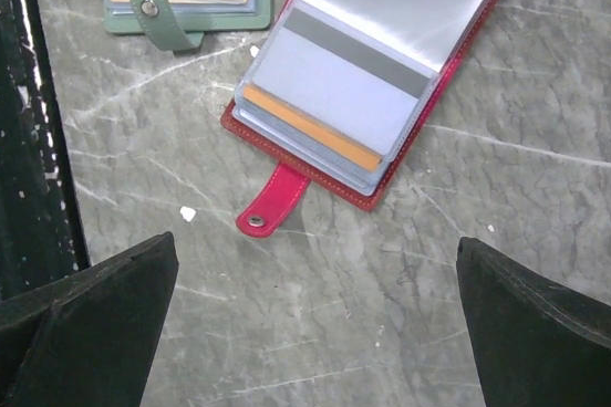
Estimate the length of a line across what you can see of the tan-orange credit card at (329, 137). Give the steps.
True size ≈ 8.6 cm
Edges: (243, 88), (378, 165)
Apparent size = √((378 - 243)² + (165 - 88)²) = 155 px
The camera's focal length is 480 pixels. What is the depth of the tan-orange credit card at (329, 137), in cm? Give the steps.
Depth = focal length × true size / apparent size = 480 × 8.6 / 155 = 26.6 cm
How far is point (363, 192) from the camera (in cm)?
27.2
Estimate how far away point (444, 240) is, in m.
0.279
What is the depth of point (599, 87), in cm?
26.3
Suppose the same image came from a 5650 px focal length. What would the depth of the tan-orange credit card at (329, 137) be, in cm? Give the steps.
Depth = focal length × true size / apparent size = 5650 × 8.6 / 155 = 313.5 cm
